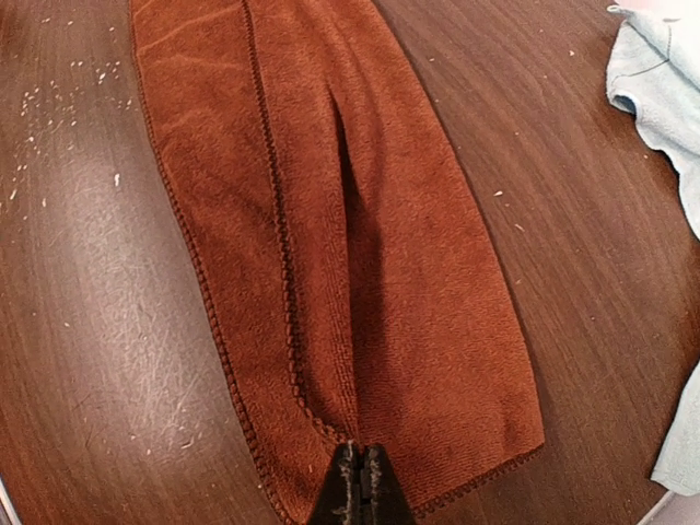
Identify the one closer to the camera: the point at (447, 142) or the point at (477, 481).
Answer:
point at (477, 481)
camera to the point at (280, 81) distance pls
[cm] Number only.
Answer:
20.9
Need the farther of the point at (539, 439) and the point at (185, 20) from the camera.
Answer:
point at (185, 20)
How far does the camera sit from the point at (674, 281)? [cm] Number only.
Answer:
19.8
